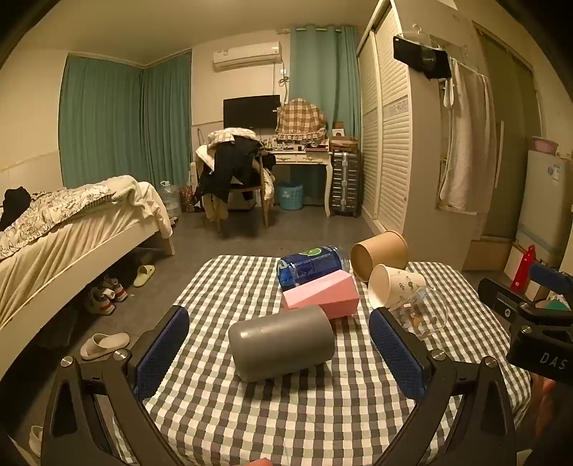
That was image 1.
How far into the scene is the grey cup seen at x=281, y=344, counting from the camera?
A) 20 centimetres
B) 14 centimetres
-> A)
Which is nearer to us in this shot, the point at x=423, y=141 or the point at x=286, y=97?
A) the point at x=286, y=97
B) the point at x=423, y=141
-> B)
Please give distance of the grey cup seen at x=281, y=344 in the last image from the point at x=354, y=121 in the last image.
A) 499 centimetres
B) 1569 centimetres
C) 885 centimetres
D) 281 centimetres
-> D)
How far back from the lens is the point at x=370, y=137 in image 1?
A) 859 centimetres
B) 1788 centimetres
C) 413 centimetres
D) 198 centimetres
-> D)
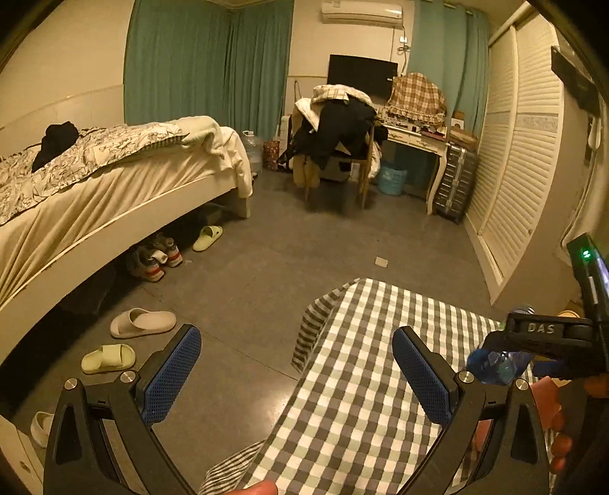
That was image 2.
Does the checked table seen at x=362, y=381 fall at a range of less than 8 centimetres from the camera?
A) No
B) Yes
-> A)
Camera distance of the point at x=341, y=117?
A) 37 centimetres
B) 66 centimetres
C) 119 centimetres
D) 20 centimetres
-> C)
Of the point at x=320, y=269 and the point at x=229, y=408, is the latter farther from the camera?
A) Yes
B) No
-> B)
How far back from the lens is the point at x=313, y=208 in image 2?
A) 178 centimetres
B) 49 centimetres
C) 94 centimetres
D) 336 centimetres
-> A)
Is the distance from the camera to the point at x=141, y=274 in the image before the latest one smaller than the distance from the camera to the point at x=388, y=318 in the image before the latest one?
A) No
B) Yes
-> A)
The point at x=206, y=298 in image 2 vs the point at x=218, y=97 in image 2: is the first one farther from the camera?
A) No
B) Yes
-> A)
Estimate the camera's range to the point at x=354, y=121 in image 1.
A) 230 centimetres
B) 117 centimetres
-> A)
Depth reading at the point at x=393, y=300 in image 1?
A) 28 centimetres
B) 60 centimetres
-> A)
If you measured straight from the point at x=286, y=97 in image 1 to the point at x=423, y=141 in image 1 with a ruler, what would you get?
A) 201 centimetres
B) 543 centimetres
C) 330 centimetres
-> A)
